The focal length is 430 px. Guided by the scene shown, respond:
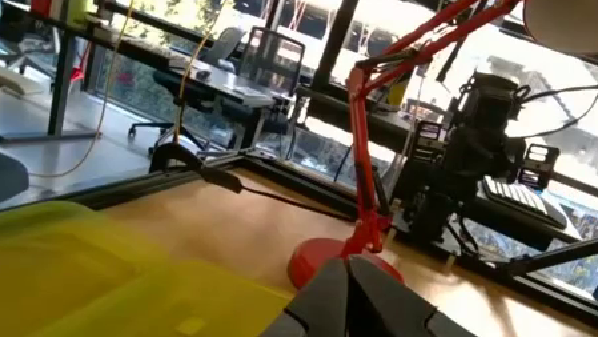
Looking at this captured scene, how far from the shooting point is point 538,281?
2.356 ft

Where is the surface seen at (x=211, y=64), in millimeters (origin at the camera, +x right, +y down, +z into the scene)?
(-531, -622, 2651)

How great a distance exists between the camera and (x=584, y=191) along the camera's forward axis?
2597mm

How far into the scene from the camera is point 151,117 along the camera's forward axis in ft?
10.905

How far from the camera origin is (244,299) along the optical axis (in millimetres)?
375

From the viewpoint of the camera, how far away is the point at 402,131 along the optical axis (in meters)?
0.999

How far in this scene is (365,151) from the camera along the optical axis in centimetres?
54.3

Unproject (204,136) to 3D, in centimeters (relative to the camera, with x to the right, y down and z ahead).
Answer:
(-63.4, -21.0, 291.8)

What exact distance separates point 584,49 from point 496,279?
46.2 centimetres

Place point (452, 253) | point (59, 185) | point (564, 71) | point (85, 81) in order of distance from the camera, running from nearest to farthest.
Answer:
1. point (452, 253)
2. point (59, 185)
3. point (564, 71)
4. point (85, 81)

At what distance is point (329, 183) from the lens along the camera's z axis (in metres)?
0.817

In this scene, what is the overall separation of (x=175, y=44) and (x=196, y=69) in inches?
46.81

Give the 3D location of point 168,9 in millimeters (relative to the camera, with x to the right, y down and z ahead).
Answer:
(-945, -1142, 3201)

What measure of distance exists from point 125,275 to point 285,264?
19.8 cm

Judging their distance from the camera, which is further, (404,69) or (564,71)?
(564,71)

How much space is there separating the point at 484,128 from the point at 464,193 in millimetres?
142

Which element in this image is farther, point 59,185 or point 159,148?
point 59,185

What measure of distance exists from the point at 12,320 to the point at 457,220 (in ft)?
2.186

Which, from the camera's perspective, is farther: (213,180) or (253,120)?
(253,120)

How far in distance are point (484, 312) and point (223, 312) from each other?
39.0cm

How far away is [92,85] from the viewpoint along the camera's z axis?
3.427m

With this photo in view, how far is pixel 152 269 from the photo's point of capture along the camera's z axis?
0.371m

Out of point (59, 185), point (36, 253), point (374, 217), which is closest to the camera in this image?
point (36, 253)
